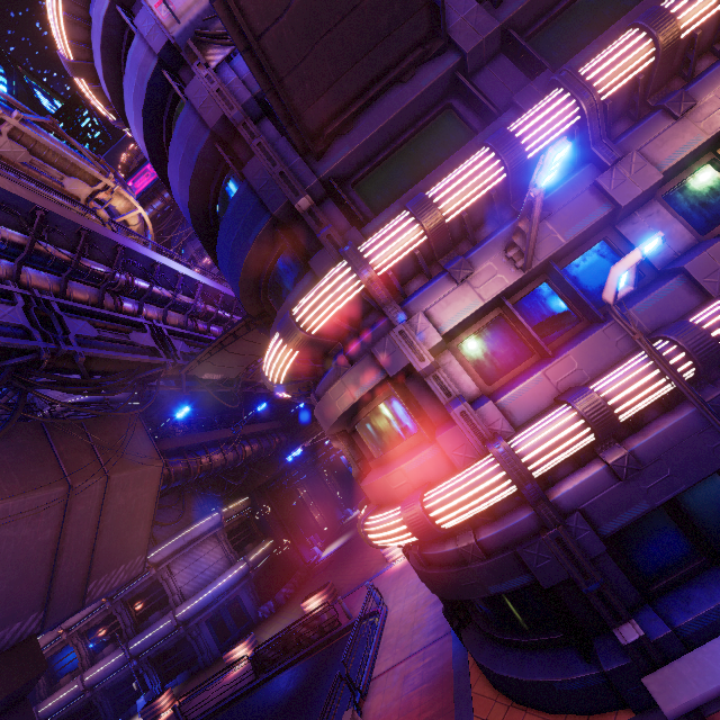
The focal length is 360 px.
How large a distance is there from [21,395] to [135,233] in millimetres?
9704

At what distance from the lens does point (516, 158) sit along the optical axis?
6633 millimetres

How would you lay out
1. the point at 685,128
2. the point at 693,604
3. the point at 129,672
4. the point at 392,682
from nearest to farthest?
the point at 693,604, the point at 685,128, the point at 392,682, the point at 129,672

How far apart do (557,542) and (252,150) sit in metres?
10.5

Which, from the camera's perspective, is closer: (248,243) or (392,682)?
(248,243)

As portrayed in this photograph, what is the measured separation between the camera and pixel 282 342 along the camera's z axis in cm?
812

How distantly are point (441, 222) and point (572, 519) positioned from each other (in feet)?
19.6

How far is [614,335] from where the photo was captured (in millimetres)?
6746

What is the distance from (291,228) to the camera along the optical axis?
8852 mm

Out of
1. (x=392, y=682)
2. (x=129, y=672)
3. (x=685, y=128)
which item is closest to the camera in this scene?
(x=685, y=128)

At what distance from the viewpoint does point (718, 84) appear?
674cm

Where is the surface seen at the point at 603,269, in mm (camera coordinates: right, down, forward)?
(5106, -1899, 7547)

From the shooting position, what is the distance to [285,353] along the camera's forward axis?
827 centimetres

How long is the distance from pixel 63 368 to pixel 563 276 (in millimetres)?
15224

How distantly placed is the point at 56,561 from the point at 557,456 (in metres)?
15.9

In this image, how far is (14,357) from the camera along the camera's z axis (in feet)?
34.7

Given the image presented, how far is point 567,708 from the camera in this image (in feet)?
21.9

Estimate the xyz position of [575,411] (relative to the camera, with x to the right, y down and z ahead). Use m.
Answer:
(3.62, 0.86, 6.05)

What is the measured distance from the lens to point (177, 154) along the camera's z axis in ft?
33.0

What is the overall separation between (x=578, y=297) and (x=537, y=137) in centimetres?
316

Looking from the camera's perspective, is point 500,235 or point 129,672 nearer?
point 500,235

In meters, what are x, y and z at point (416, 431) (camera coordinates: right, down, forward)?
(1.30, 1.64, 8.24)
